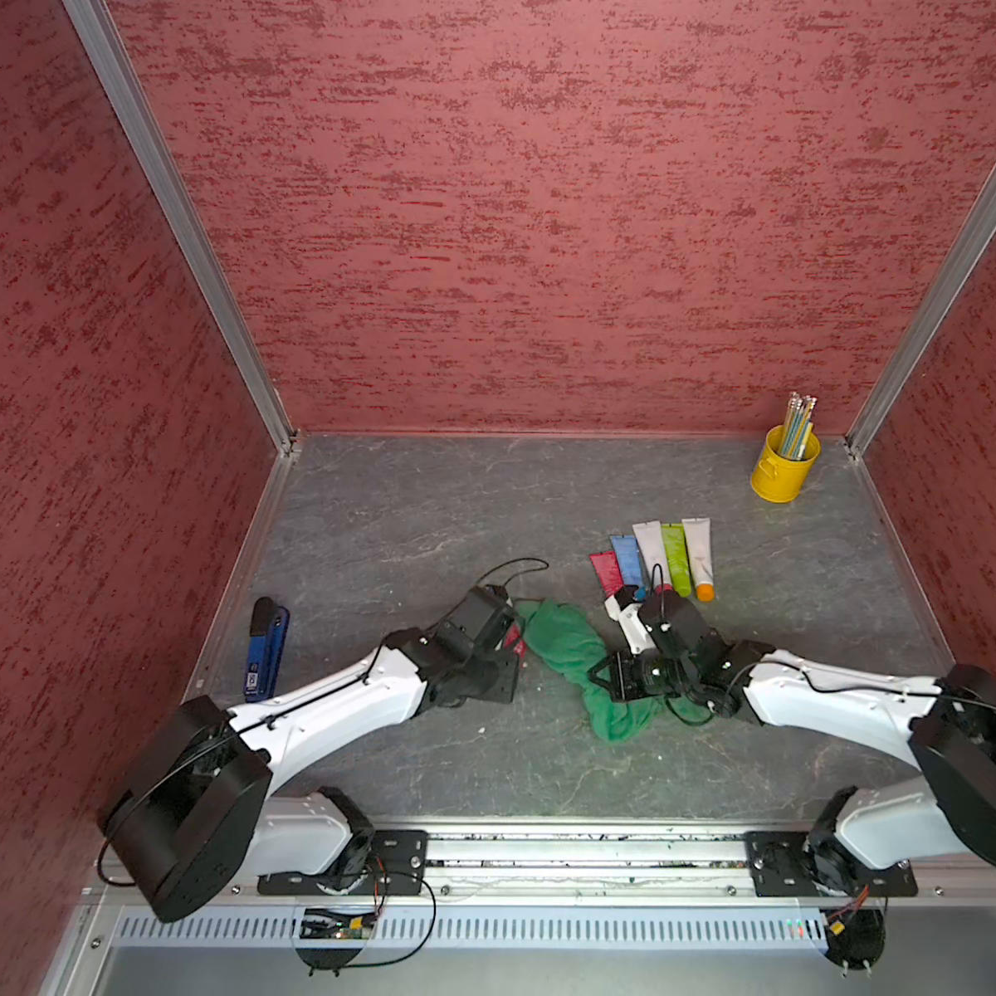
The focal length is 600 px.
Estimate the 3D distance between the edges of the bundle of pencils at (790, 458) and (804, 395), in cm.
11.2
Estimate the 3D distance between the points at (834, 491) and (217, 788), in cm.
109.9
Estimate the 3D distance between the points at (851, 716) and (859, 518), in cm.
69.2
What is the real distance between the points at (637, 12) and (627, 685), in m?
0.82
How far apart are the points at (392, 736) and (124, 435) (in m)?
0.55
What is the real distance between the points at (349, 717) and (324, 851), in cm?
20.7
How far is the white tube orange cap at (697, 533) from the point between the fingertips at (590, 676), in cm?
35.6
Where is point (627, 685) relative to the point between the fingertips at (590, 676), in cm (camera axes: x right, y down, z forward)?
4.1, -1.8, -9.4
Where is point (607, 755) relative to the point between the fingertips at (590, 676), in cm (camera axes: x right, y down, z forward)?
2.3, 10.3, -2.3
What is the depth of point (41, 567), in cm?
66.9
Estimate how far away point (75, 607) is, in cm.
71.6
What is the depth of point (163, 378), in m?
0.89
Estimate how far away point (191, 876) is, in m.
0.41
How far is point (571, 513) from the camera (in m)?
1.12
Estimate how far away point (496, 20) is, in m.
0.72
